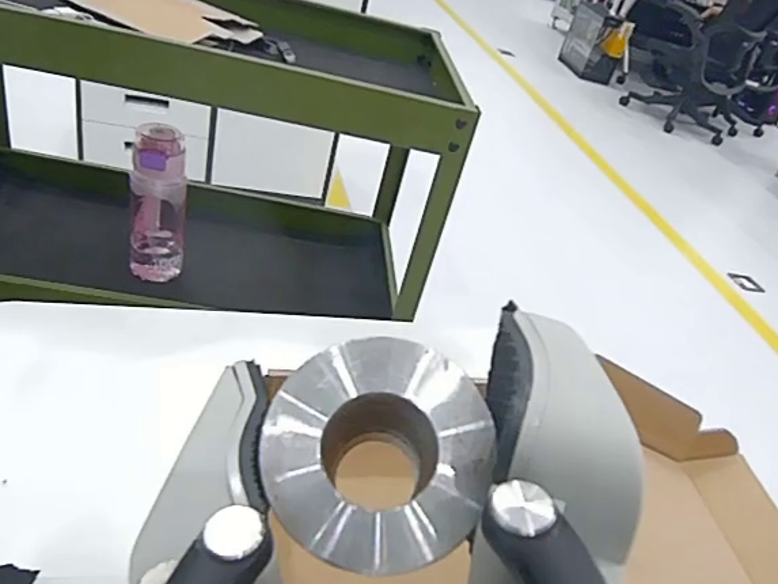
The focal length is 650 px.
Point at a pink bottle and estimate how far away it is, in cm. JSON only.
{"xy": [160, 151], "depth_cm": 83.0}
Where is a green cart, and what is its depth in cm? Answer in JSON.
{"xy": [27, 226], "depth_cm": 96.9}
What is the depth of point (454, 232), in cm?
220.4
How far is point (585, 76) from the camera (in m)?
4.396
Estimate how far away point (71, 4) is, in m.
0.765
